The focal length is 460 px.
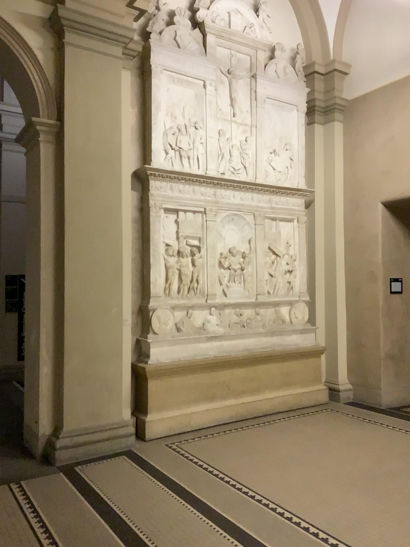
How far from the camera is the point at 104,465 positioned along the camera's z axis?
402cm

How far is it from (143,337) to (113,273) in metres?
0.81

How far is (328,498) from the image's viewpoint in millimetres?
3406

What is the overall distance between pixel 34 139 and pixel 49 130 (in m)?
0.18

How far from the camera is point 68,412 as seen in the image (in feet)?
14.1

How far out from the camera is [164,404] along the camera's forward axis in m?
4.90

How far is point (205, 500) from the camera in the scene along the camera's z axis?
3.38m

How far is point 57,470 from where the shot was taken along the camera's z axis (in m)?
3.96

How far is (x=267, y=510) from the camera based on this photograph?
3.22 metres

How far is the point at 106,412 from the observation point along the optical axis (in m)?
4.50

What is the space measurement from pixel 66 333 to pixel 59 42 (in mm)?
2786

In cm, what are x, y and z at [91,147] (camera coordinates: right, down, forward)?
(-111, -118, 451)

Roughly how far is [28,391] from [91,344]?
2.42 feet

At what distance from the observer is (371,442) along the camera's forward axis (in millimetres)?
4531

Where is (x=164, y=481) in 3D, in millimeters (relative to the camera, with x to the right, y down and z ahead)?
(-321, 1723, 3691)

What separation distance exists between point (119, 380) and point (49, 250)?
4.82ft

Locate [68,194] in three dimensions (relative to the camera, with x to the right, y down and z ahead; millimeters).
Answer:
(-1308, -703, 4398)

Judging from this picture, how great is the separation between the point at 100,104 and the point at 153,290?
78.1 inches
